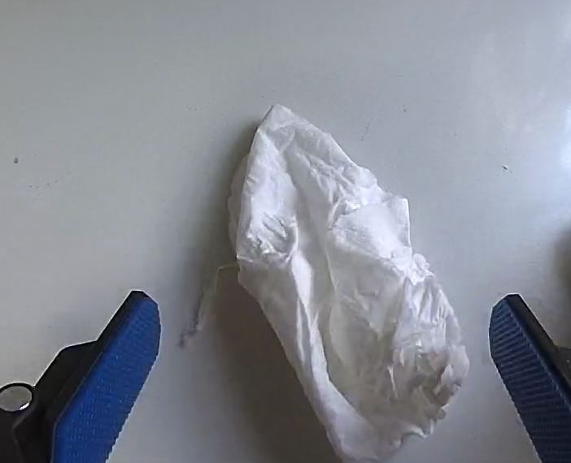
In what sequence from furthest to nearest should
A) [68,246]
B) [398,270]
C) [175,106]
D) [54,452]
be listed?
[175,106]
[68,246]
[398,270]
[54,452]

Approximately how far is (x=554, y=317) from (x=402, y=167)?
76mm

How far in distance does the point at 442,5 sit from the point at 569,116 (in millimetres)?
77

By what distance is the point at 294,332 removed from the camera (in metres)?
0.13

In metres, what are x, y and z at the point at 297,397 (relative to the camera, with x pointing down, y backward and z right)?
(0.049, -0.142, 0.003)

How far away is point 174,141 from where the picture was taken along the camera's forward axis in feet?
0.57

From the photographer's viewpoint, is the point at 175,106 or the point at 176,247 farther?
the point at 175,106

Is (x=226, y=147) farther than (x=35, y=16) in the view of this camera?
No

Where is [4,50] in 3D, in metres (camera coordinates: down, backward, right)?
(-0.076, -0.189, -0.129)

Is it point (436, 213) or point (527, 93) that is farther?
point (527, 93)

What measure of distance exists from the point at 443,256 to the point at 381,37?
0.316ft

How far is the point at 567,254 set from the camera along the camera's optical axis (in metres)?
0.16

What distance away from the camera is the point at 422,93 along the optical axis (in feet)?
0.60

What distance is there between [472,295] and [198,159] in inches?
4.05

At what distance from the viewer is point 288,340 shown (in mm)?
133

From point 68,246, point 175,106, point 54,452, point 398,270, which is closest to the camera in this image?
point 54,452

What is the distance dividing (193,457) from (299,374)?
4.3cm

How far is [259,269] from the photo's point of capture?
0.457 feet

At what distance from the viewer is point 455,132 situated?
177 mm

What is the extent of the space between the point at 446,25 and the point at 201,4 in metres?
0.11

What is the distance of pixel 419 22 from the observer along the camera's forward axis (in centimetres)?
19.8

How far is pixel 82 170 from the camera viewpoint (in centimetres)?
16.8

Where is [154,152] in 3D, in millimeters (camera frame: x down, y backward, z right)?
(-27, -171, -47)
